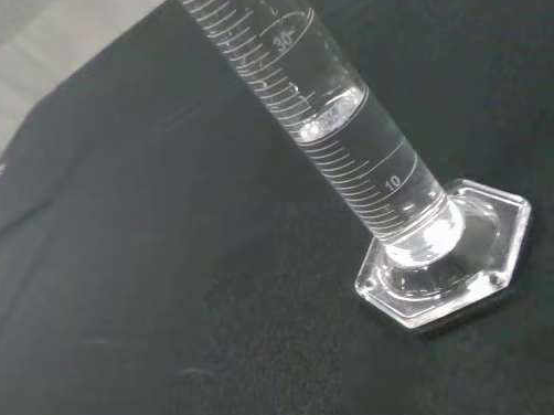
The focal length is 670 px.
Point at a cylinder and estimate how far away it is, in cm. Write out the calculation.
Location: (268, 33)
Opposite edges: (292, 137), (362, 80)
Span in pixels = sqrt((362 - 292)^2 + (137 - 80)^2) = 90 px
Physical span: about 2.5 cm
Distance = focal length * physical span / span in pixels = 670 * 2.5 / 90 = 18.6 cm
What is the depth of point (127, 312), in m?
0.366
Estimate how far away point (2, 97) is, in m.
2.060
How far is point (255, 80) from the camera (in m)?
0.189
